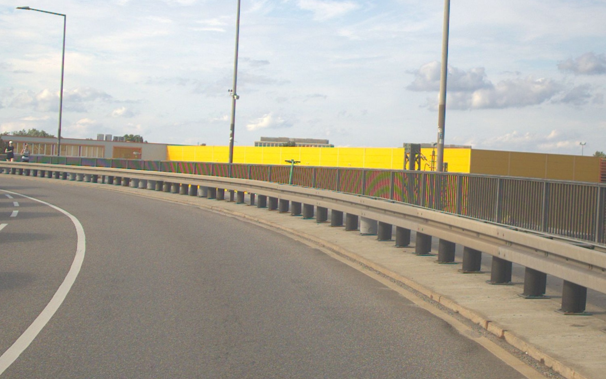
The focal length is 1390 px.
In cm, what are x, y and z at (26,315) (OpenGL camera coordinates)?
(-249, -113, -1256)

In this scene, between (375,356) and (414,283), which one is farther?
(414,283)

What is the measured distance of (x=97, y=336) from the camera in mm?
11188

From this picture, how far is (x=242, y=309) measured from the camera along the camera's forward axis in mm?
13118

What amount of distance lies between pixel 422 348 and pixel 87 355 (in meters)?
2.59

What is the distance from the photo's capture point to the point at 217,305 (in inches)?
533

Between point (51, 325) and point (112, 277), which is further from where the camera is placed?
point (112, 277)

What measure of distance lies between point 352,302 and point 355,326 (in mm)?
1982

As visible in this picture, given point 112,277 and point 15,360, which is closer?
point 15,360

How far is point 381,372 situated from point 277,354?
1026mm

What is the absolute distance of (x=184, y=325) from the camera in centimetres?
1203

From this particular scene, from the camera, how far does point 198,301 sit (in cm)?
1380

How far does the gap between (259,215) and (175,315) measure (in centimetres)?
1756

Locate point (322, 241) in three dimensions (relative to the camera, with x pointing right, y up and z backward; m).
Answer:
(0.32, -0.84, -22.54)

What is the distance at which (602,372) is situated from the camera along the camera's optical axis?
926 centimetres

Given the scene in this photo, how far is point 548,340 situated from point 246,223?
17.0m

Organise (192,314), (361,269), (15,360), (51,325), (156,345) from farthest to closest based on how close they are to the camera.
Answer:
(361,269), (192,314), (51,325), (156,345), (15,360)

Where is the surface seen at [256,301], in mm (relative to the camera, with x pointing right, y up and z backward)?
(-466, -1105, -13914)

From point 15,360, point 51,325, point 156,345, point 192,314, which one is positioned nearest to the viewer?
point 15,360

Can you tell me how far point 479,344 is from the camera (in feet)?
36.2

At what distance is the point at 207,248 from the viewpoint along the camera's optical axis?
2075 centimetres

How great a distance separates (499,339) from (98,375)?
142 inches

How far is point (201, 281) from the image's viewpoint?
15.9 m
